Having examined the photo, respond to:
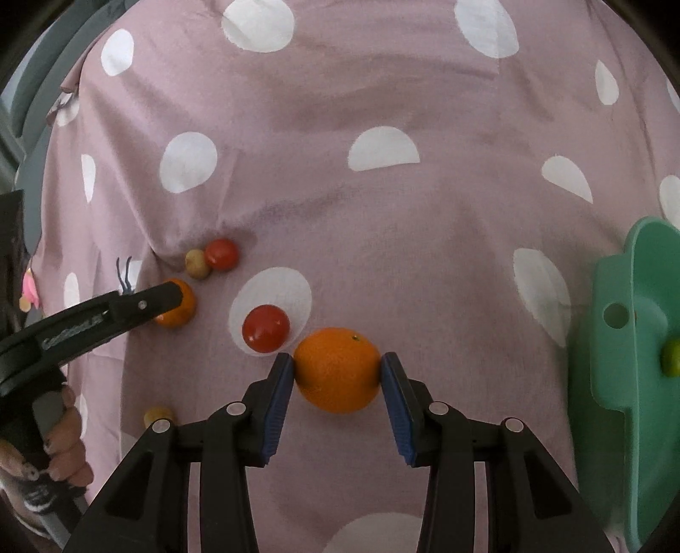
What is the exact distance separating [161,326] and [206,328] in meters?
0.050

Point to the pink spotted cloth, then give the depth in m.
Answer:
(382, 234), 0.179 m

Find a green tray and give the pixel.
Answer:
[628, 374]

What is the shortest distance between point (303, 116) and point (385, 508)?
0.972 feet

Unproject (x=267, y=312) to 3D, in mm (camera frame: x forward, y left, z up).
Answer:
(155, 43, -13)

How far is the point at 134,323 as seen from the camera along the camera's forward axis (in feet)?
0.392

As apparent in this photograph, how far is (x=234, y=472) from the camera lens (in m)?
0.050

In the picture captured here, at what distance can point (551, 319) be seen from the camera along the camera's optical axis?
4.08 inches

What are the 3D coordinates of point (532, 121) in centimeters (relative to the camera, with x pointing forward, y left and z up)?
(16.8, -19.6, 17.3)

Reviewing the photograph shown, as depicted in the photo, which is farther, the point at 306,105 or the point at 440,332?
the point at 306,105

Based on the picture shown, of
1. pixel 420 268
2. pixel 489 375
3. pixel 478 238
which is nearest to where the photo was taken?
pixel 489 375

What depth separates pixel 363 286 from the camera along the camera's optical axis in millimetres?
171

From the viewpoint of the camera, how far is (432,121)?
7.64 inches

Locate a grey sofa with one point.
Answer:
(43, 141)

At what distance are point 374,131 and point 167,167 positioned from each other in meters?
0.207

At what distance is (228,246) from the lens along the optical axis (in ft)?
0.641

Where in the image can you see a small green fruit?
(671, 358)

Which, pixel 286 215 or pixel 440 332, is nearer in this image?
pixel 440 332

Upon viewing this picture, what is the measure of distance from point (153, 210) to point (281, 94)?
0.526 feet

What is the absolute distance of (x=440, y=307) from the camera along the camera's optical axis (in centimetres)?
14.6

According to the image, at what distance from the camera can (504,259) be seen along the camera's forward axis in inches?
4.83
